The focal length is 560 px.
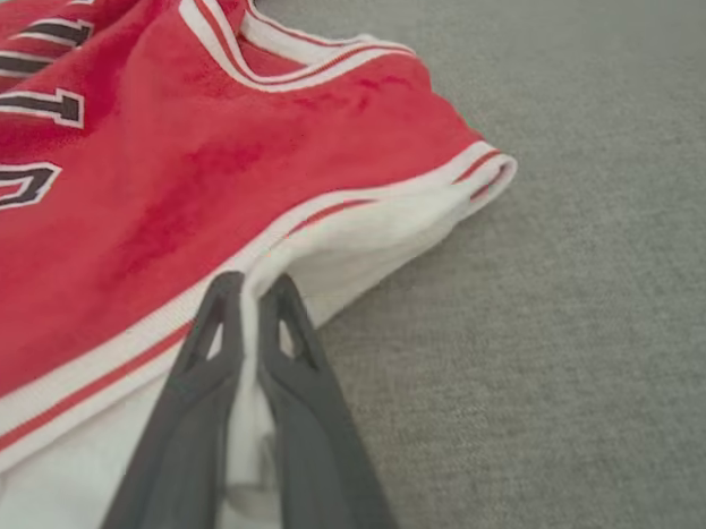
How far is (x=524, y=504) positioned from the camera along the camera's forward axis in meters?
0.118

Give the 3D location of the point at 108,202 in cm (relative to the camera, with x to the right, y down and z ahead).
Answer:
(-7.4, -1.9, 16.0)

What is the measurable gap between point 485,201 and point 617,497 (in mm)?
81

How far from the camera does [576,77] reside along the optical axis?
0.218 m

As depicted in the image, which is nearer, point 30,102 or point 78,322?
point 78,322

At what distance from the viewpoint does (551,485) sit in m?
0.120

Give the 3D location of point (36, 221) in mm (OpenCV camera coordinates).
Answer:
(-95, -13, 155)

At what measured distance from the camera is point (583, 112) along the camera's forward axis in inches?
7.97

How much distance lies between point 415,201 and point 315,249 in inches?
1.34

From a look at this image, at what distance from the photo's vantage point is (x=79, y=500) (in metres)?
0.106

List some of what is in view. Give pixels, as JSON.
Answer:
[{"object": "white sleeve", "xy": [248, 365]}]

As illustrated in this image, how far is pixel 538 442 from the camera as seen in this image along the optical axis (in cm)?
12.6

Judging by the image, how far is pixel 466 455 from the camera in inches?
4.86

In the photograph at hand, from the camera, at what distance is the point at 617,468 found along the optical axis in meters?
0.123

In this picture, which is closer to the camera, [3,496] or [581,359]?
[3,496]

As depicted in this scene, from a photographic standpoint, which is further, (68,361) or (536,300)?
(536,300)

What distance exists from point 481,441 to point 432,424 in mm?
11

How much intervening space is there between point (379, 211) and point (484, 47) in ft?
0.421
